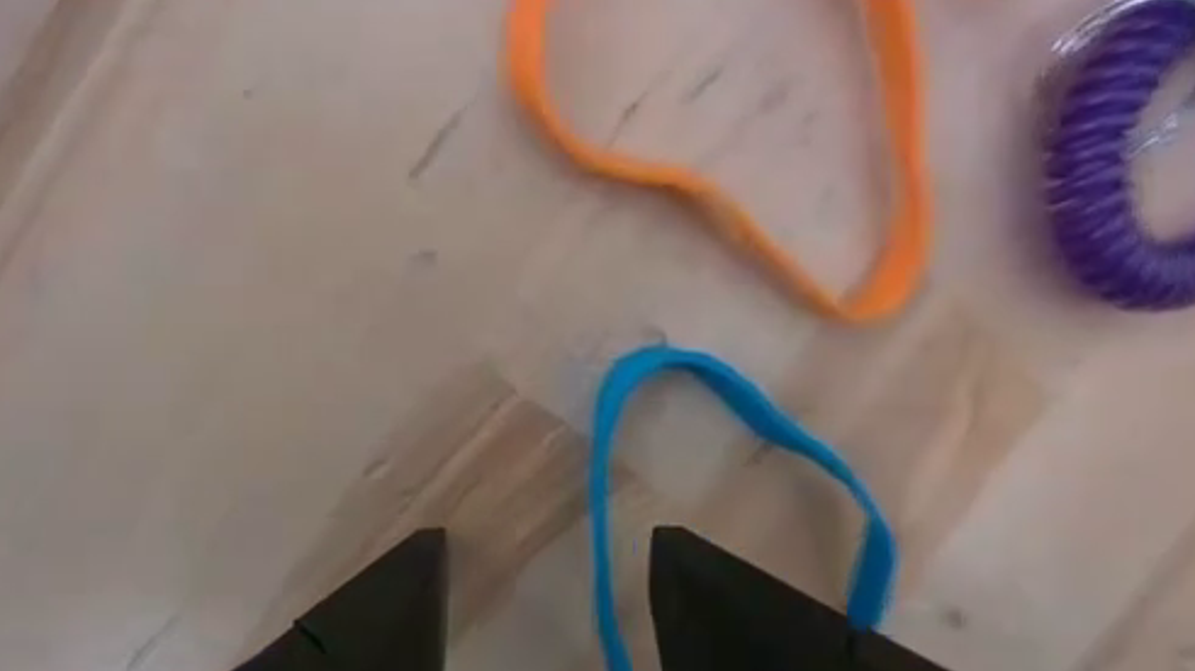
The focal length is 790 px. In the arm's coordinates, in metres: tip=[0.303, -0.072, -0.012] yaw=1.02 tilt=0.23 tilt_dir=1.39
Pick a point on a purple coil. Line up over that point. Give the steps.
Purple coil: at (1145, 273)
Spot straight below the gripper: (547, 543)
Error right in the image ≈ 0.091 m
Error up in the image ≈ 0.037 m
Image right, in the arm's axes = (cos(yaw), sin(yaw)) = (cos(1.02), sin(1.02)) = (0.523, 0.852)
Image up, in the arm's axes = (-sin(yaw), cos(yaw)) = (-0.852, 0.523)
Move = error right × image right + error up × image up = 0.091 × (0.523, 0.852) + 0.037 × (-0.852, 0.523) = (0.016, 0.097) m
New position = tip + move = (0.303, -0.072) + (0.016, 0.097) = (0.319, 0.025) m
Distance to move = √(0.016² + 0.097²) = 0.098 m
Already lined up (within 0.02 m)? 0.098 ≥ 0.02, so no
